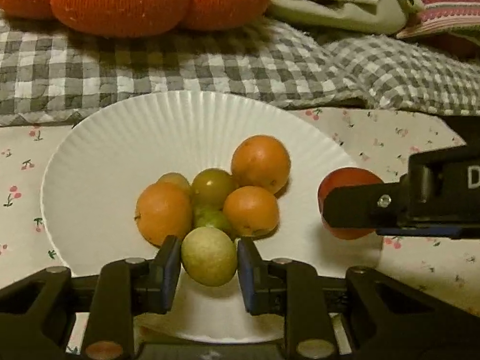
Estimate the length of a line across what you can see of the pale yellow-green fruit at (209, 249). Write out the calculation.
True size ~ 2.6 cm
Edges: (209, 226), (209, 286)
Apparent size = 286 - 226 = 60 px
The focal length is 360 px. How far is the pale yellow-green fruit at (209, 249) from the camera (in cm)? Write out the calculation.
Depth = focal length * true size / apparent size = 360 * 2.6 / 60 = 15.6 cm
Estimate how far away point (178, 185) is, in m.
0.205
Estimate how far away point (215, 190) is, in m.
0.230
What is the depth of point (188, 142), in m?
0.278
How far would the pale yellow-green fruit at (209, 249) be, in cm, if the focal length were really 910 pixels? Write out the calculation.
Depth = focal length * true size / apparent size = 910 * 2.6 / 60 = 39.4 cm
